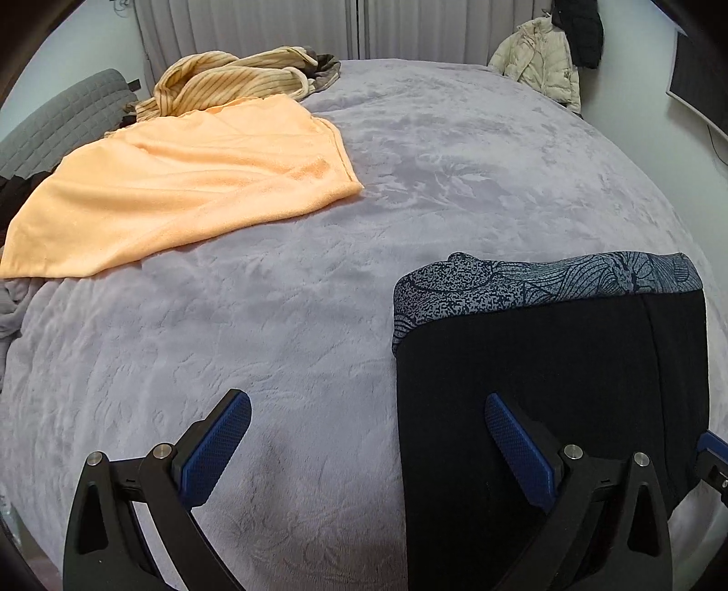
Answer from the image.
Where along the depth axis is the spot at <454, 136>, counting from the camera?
~34.0 cm.
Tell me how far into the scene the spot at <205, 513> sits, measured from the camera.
~12.0 cm.
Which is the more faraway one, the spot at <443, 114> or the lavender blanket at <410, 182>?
The spot at <443, 114>.
